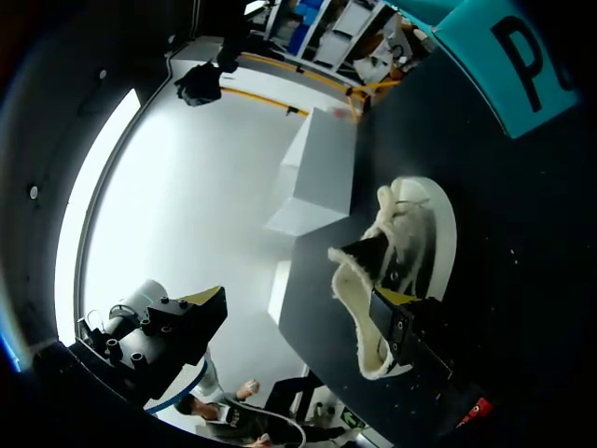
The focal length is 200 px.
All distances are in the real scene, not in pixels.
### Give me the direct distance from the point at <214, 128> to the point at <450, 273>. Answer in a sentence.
The point at <214, 128> and the point at <450, 273> are 1981 mm apart.

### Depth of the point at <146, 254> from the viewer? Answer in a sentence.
The camera depth at the point at <146, 254> is 1253 mm.

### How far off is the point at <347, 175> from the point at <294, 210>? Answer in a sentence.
Measured point to point, the point at <294, 210> and the point at <347, 175> are 159 mm apart.

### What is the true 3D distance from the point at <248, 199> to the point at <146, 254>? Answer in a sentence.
In the real scene, the point at <248, 199> and the point at <146, 254> are separated by 1010 mm, point to point.

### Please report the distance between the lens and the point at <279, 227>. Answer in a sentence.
From the lens, the point at <279, 227> is about 690 mm away.

